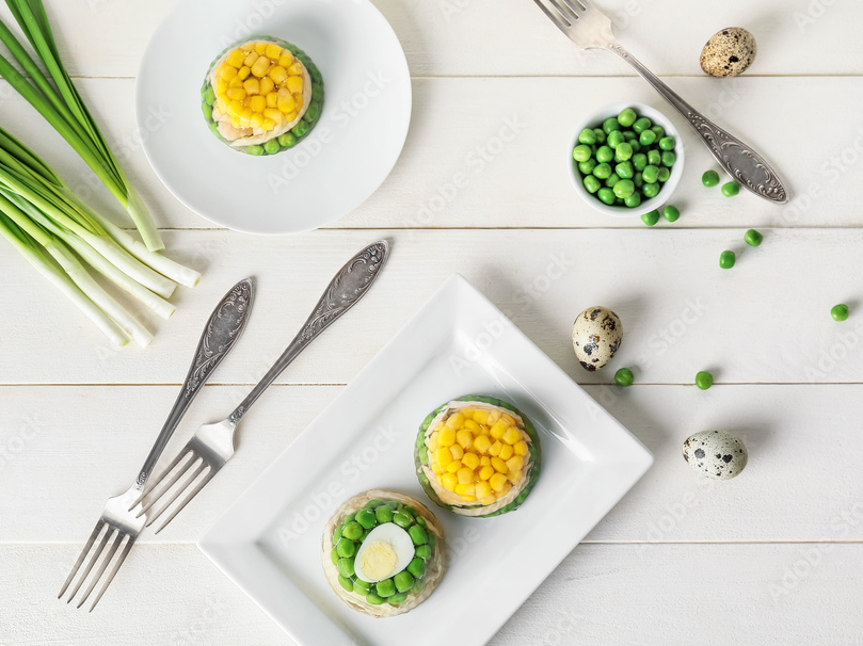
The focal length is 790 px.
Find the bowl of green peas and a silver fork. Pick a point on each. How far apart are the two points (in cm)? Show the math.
Bowl of green peas: at (625, 159), depth: about 40.6 cm
Silver fork: at (118, 506), depth: about 43.9 cm
Difference in the image plane: about 33.0 cm
Depth difference = 43.9 - 40.6 = 3.3 cm
Straight-line distance = sqrt(difference in the image plane^2 + depth difference^2) = sqrt(33.0^2 + 3.3^2) = 33.2 cm
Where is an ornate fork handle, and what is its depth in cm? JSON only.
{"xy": [205, 362], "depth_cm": 43.9}
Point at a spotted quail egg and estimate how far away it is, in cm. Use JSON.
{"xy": [716, 453], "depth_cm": 41.5}
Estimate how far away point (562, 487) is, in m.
0.435
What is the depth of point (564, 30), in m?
0.435
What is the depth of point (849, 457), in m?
0.441
